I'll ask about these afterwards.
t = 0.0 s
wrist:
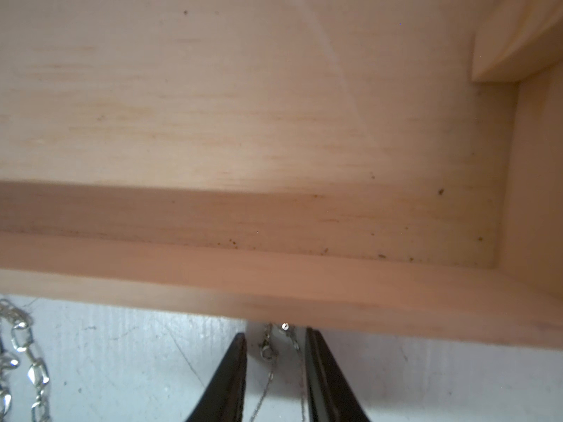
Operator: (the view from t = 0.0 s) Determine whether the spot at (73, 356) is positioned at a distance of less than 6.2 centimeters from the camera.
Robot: no
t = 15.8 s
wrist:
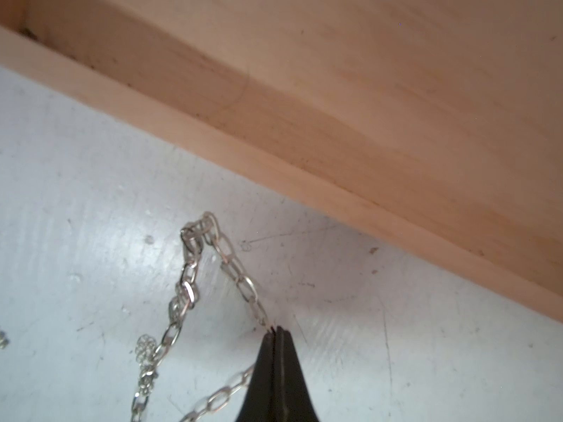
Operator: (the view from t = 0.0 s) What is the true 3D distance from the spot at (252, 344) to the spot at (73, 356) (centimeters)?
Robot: roughly 8.6 centimeters
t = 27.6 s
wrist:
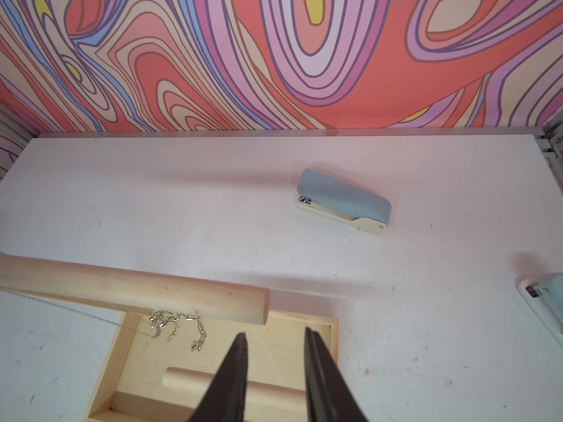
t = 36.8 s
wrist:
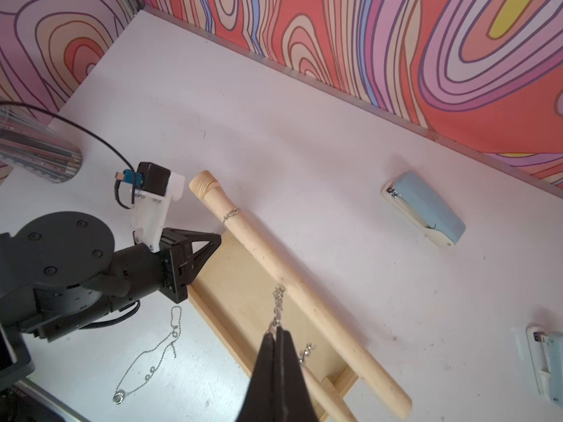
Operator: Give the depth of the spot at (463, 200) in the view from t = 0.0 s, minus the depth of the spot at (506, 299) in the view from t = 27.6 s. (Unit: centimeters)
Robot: -24.1 centimeters
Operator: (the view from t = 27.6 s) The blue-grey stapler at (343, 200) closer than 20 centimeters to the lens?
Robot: no
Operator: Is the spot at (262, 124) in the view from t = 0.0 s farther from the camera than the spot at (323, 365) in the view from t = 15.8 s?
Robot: no
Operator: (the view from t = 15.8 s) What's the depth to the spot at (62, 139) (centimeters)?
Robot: roughly 8.3 centimeters
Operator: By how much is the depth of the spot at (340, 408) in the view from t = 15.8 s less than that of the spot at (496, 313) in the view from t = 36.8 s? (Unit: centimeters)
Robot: 30.7 centimeters
